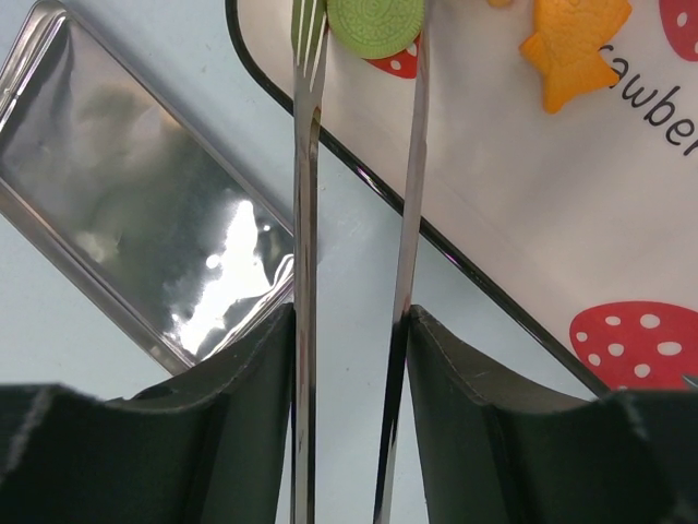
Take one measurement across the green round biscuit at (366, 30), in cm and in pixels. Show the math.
Physical span ≈ 3.9 cm
Edges: (333, 30), (420, 30)
Span in the image = 420 - 333 = 87 px
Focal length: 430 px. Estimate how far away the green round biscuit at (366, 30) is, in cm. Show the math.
Depth = focal length × physical span / span in the image = 430 × 3.9 / 87 = 19.3 cm
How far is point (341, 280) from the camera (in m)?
0.227
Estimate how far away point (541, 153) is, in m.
0.191
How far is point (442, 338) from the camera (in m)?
0.109
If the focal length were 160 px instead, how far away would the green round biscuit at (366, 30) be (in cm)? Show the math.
Depth = focal length × physical span / span in the image = 160 × 3.9 / 87 = 7.2 cm
